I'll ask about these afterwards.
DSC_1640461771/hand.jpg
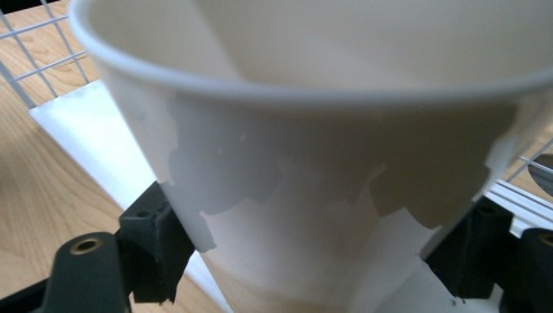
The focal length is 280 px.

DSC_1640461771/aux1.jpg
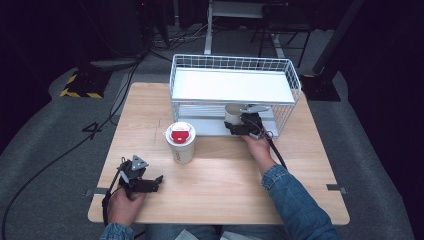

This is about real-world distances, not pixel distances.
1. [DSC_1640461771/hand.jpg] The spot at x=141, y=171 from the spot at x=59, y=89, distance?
Close to 146 mm.
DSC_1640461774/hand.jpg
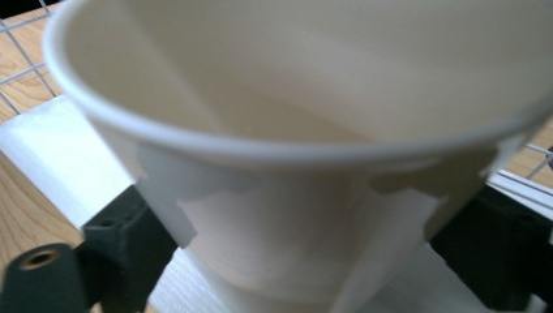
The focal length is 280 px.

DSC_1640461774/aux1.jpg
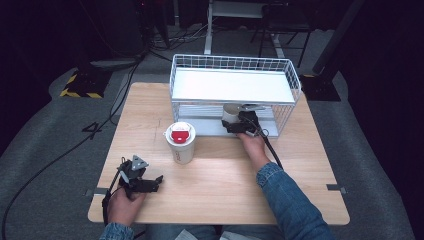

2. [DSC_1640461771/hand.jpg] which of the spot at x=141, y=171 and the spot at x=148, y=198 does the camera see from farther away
The spot at x=141, y=171 sits farther back.
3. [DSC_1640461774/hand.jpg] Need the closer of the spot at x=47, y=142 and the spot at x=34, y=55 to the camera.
Pretty sure it's the spot at x=47, y=142.
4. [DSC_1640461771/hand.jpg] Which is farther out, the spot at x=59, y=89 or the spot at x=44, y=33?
It's the spot at x=44, y=33.
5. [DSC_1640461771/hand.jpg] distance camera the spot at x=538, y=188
The spot at x=538, y=188 sits about 186 mm away.
